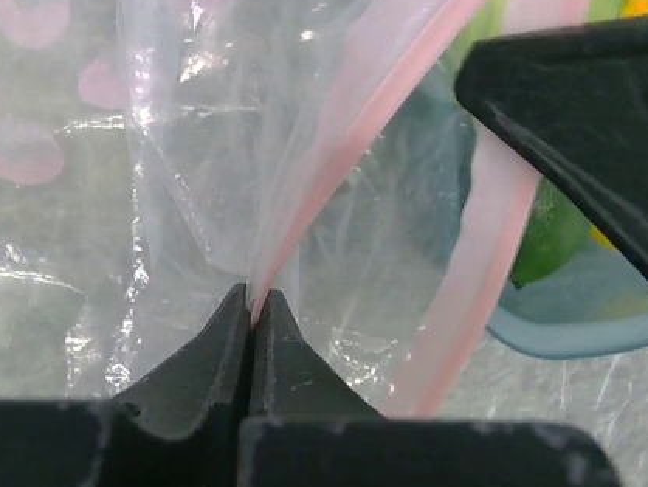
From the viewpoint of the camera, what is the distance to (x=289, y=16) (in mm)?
293

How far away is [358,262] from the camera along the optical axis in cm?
33.8

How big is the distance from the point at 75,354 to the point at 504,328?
0.640ft

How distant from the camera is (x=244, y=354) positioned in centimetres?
10.2

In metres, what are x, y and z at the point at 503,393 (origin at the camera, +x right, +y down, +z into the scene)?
(0.112, 0.094, 0.392)

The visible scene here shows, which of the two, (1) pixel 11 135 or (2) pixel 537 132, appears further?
(1) pixel 11 135

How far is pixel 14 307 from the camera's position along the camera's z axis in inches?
10.07

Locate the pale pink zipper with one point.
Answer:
[411, 73]

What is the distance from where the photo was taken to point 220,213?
29.2cm

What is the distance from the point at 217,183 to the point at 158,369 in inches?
8.10

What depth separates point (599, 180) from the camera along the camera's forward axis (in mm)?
116

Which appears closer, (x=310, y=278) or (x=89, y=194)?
(x=89, y=194)

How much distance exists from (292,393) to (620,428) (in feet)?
1.444

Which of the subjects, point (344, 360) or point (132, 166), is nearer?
point (132, 166)

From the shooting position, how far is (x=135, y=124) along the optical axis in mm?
271

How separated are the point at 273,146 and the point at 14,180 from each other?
11.9cm

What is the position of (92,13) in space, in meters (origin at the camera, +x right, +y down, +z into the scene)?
(-0.102, -0.101, 0.258)

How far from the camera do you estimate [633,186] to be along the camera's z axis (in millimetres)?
114
